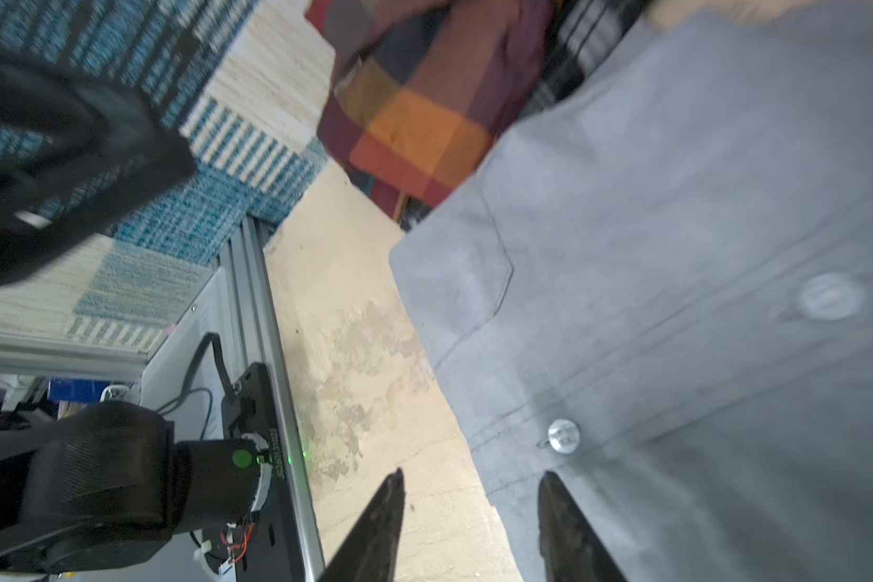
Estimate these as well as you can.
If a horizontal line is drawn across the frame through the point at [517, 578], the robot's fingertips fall above it.
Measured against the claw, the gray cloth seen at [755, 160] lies right.
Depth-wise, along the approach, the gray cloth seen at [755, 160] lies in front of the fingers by 6.3 cm.
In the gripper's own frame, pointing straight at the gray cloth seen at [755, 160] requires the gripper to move up.
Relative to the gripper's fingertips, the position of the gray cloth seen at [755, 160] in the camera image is higher.
